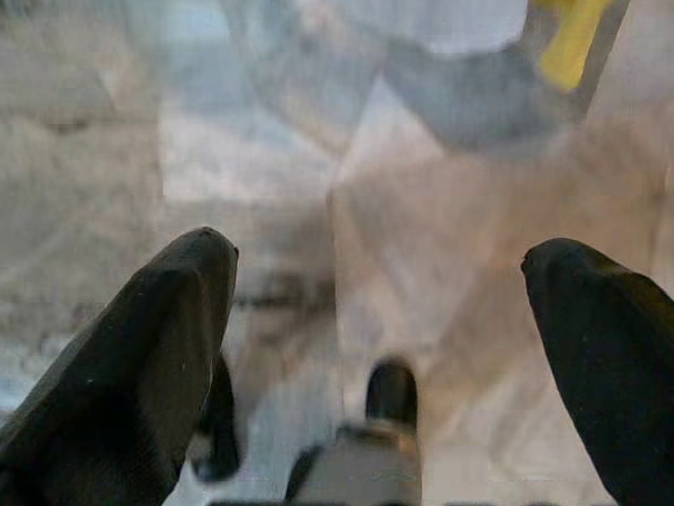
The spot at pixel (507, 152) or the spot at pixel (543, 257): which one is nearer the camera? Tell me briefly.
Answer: The spot at pixel (543, 257) is closer to the camera.
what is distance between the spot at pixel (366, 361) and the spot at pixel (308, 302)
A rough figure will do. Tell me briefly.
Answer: I get 12 centimeters.
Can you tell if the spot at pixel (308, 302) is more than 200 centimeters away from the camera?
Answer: no
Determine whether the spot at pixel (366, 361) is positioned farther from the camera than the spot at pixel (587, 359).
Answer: yes
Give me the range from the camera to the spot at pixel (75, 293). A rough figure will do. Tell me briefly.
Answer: Around 71 centimeters.
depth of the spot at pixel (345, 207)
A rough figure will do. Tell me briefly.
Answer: Its depth is about 67 centimeters.
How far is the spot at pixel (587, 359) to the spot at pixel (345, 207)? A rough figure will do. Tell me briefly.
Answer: ~60 centimeters
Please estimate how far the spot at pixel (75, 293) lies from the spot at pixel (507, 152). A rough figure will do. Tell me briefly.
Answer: Estimated: 69 centimeters.
